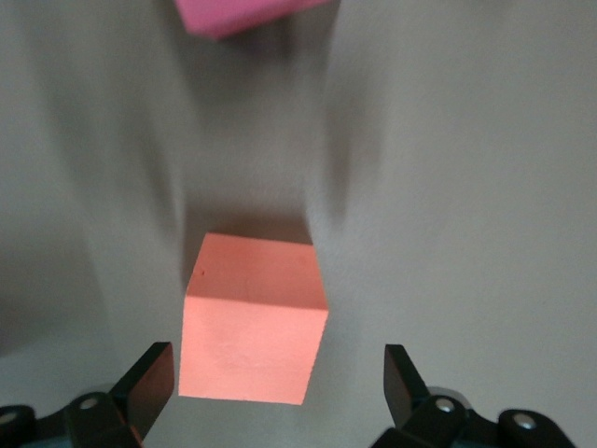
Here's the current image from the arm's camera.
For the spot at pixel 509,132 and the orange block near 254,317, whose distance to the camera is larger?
The spot at pixel 509,132 is the farther one.
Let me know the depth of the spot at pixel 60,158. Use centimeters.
Looks like 17.7 cm.
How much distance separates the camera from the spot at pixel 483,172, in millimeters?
About 199 mm.
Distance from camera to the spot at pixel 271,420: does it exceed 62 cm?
no
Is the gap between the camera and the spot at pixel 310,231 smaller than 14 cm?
no
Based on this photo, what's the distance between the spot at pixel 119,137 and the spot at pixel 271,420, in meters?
Best guess: 0.222 m.
